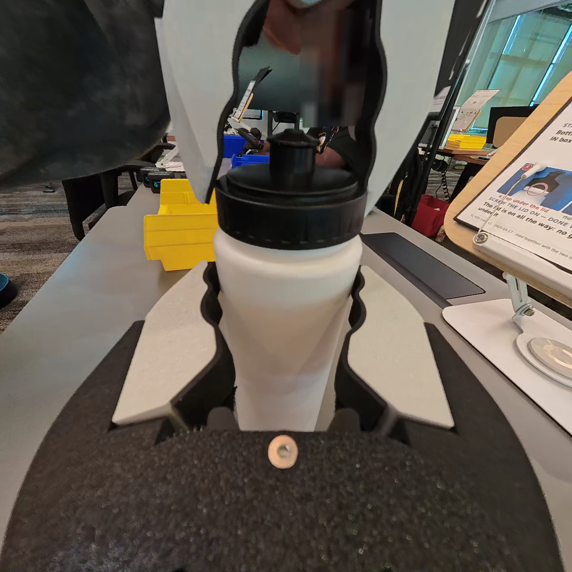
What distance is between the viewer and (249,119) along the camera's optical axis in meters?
4.163

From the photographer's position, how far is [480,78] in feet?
15.788

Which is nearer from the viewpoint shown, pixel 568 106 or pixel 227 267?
pixel 227 267

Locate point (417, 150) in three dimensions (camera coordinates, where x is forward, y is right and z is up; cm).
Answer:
(121.7, 66.6, 68.7)

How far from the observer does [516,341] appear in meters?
0.317

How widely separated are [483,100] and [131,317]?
3766 millimetres

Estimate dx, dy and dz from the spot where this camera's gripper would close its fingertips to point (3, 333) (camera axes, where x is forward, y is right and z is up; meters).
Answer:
(0.139, -0.331, -0.066)

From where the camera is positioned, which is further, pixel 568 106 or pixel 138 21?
pixel 568 106

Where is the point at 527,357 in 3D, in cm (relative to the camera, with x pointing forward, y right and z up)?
(29.1, 29.3, -8.7)

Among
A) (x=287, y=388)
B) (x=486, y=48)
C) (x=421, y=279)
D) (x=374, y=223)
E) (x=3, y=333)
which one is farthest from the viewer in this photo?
(x=486, y=48)

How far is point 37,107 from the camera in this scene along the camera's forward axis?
0.124 metres

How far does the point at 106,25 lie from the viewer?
0.112 m

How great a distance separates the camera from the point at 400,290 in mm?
403

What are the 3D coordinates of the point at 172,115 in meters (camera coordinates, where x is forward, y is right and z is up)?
(0.087, -0.041, 0.062)

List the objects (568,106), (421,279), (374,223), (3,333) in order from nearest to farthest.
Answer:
(568,106) < (3,333) < (421,279) < (374,223)

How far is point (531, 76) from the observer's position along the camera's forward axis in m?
4.840

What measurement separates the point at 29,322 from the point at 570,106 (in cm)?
65.4

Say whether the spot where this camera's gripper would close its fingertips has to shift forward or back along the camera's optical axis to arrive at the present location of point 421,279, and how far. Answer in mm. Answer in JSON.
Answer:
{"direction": "forward", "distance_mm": 293}

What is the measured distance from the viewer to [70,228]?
204.8cm

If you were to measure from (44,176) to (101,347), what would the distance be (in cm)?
19.7

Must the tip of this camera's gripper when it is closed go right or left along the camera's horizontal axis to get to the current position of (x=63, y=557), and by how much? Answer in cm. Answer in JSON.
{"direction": "left", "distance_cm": 3.4}

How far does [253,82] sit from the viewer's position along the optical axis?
6.319 ft

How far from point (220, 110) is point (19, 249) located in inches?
99.53

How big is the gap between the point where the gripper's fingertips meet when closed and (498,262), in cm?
25.1

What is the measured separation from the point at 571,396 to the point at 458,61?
936 millimetres

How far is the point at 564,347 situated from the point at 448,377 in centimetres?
38.8

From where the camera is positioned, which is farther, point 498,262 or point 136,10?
point 498,262
